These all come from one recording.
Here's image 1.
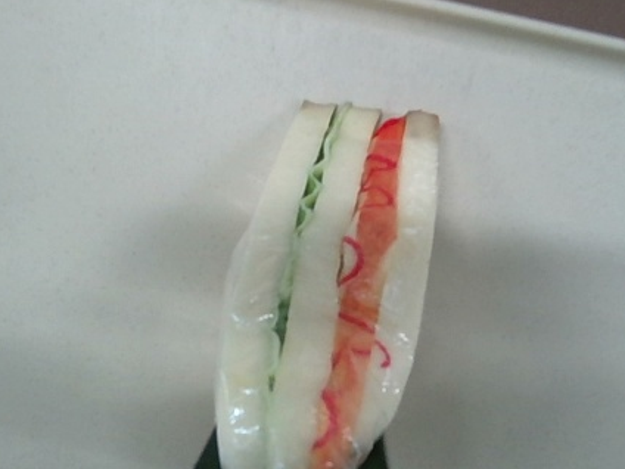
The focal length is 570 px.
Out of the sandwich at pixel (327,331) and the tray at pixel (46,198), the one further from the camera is the tray.
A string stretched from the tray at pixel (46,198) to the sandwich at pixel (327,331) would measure 12.5 cm.
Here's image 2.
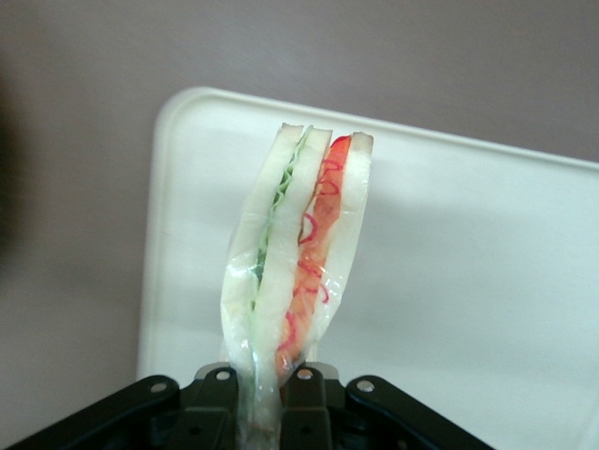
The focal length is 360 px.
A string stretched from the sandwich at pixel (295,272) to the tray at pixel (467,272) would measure 18.9 cm.
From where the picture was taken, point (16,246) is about 27.3 cm away.
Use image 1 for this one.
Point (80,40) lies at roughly 19.5 cm from the camera.
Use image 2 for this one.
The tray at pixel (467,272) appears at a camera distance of 26.9 cm.
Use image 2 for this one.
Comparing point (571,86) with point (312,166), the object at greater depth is point (571,86).
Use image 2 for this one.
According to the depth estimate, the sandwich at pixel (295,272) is 12.8 cm from the camera.
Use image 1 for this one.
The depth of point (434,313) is 20.7 cm.
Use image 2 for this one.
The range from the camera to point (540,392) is 29.4 cm.
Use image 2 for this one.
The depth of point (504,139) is 24.5 cm.
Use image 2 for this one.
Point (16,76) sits 24.3 cm from the camera.
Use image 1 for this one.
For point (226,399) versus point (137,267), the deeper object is point (137,267).
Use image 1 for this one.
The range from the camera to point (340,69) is 19.4 cm.
